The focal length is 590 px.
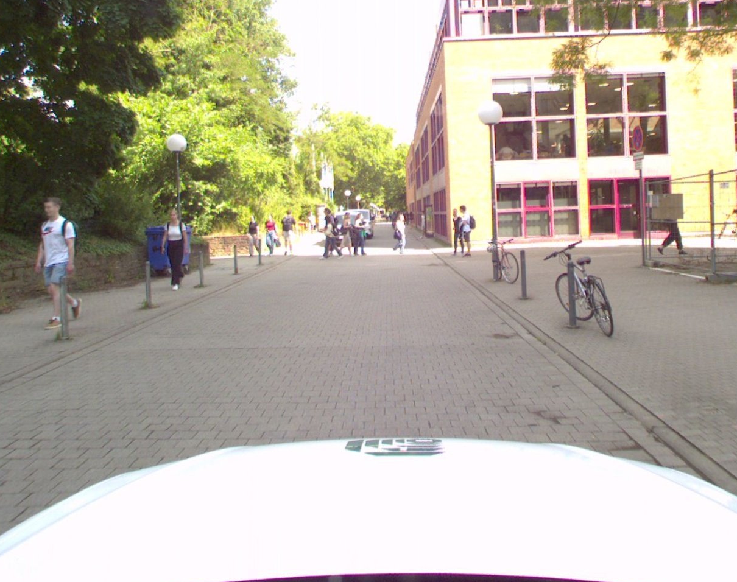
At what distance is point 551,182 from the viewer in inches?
1009

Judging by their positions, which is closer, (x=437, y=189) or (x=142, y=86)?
(x=142, y=86)

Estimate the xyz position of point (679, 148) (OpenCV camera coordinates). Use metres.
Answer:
(13.88, -6.19, 25.19)

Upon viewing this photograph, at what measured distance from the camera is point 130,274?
1547cm

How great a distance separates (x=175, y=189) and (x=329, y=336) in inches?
744

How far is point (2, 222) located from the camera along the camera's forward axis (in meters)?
13.0

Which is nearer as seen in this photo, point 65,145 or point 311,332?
point 311,332

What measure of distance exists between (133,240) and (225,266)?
3793 millimetres

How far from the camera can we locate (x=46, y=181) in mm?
13795

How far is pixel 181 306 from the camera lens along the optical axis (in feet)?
35.2

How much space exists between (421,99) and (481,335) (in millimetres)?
42677

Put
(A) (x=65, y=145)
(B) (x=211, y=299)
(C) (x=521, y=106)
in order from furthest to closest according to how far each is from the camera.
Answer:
(C) (x=521, y=106)
(A) (x=65, y=145)
(B) (x=211, y=299)

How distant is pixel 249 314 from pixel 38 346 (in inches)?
121

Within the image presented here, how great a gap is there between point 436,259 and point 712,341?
14.4 metres

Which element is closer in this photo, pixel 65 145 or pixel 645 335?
pixel 645 335

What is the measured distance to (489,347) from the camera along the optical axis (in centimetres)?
688

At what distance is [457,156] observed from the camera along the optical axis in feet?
84.1

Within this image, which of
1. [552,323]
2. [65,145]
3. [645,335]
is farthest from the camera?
[65,145]

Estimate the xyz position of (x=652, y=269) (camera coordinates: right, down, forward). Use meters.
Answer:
(6.28, -0.48, 12.84)

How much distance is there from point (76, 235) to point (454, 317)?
18.9 ft

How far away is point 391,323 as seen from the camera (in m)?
8.56

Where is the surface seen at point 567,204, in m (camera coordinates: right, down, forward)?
(9.05, -3.85, 25.98)

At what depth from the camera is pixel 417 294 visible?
11.6m
